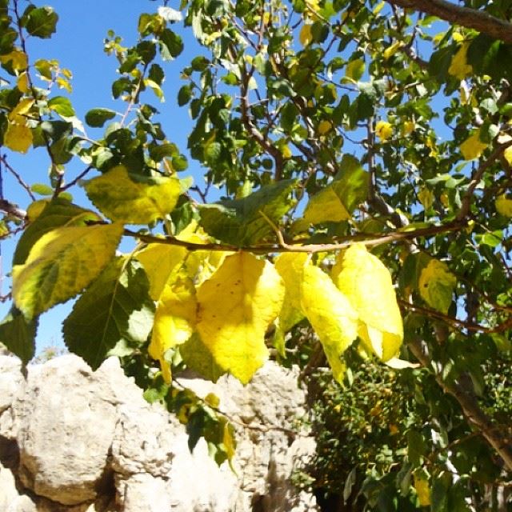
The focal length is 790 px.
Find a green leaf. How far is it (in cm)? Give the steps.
Position in the image: (62, 266)
Edge pixels: (14, 302), (118, 224)
Size in the image = sqrt((118 - 14)**2 + (302 - 224)**2) = 130 px
Actual size ~ 6.8 cm
Depth = focal length * actual size / size in the image = 790 * 6.8 / 130 = 41.3 cm
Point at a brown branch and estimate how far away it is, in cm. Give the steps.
Position in the image: (297, 246)
Edge pixels: (126, 234), (462, 225)
Size in the image = sqrt((462 - 126)**2 + (234 - 225)**2) = 336 px
Actual size ~ 21.2 cm
Depth = focal length * actual size / size in the image = 790 * 21.2 / 336 = 49.8 cm
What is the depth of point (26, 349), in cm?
47.0
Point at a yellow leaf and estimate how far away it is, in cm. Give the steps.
Position in the image: (238, 313)
Edge pixels: (232, 374), (246, 254)
Size in the image = sqrt((246 - 232)**2 + (374 - 254)**2) = 121 px
Actual size ~ 7.0 cm
Depth = focal length * actual size / size in the image = 790 * 7.0 / 121 = 45.7 cm
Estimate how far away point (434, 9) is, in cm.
62.5
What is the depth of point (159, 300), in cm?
49.0
